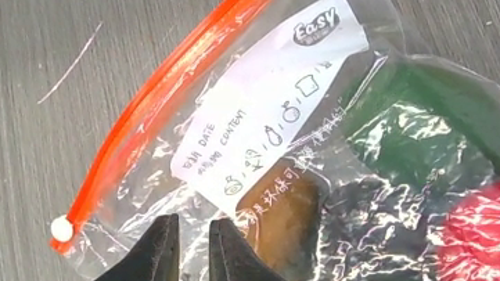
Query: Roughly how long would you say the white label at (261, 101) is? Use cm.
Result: 12.9 cm.
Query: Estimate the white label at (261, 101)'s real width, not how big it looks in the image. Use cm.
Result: 5.0 cm.
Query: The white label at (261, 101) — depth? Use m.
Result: 0.297 m.
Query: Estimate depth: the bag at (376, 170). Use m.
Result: 0.276 m.
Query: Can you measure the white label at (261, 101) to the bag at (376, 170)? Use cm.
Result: 7.1 cm.
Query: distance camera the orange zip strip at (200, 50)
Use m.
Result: 0.276 m.
